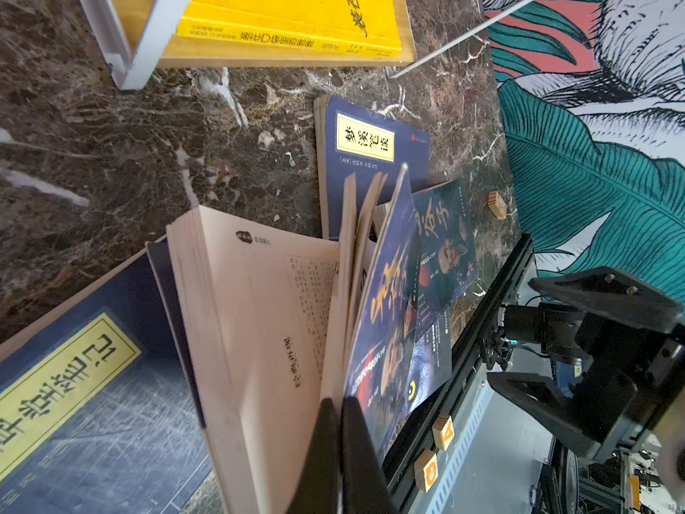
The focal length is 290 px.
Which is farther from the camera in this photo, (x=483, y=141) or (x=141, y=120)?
(x=483, y=141)

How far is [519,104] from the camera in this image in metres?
0.66

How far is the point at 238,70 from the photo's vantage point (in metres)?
0.21

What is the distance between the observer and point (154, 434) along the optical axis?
0.17 metres

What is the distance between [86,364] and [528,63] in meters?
0.84

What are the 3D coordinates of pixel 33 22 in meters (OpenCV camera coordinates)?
(-0.156, -0.111, 0.140)

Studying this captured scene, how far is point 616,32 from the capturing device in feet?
1.73

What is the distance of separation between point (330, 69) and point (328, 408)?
291mm

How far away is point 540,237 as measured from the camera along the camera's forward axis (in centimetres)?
75.3

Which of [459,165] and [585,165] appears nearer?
[459,165]

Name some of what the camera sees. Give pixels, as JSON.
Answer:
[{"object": "purple book", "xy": [385, 320]}]

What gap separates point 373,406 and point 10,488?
16.1cm

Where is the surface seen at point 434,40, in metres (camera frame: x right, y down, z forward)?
(0.140, -0.308, 0.432)

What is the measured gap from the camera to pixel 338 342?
9.6 cm

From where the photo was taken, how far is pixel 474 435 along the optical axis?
0.48m

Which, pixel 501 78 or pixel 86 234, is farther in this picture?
pixel 501 78

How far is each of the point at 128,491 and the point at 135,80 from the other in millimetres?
210

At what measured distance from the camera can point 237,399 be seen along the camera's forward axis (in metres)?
0.10
